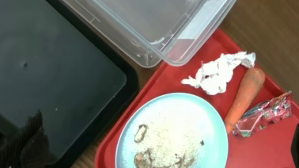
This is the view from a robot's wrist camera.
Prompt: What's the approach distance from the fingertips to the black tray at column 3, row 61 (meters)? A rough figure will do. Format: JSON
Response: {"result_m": 0.22}

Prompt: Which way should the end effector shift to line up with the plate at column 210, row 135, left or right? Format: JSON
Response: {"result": "right"}

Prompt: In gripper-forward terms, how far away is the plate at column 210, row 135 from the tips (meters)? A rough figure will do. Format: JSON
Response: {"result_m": 0.25}

